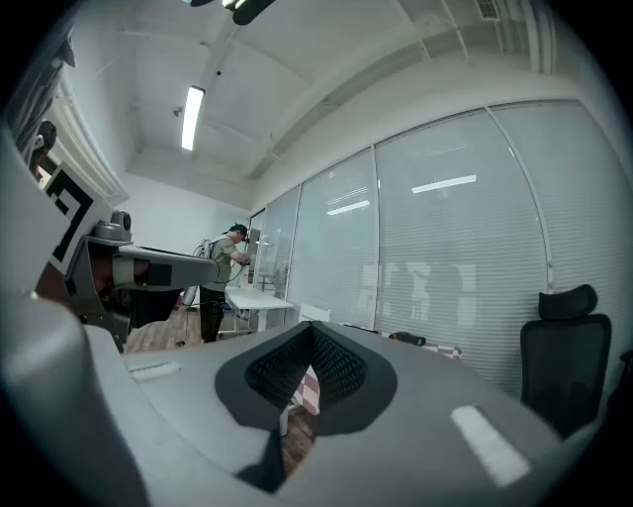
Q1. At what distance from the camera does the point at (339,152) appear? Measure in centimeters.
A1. 151 centimeters

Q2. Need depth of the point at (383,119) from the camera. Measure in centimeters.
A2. 114 centimeters

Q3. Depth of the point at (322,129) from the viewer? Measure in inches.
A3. 73 inches

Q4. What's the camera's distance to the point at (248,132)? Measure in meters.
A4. 2.10 meters

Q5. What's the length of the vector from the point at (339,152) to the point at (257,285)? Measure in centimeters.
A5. 226 centimeters

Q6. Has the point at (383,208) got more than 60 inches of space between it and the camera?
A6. no

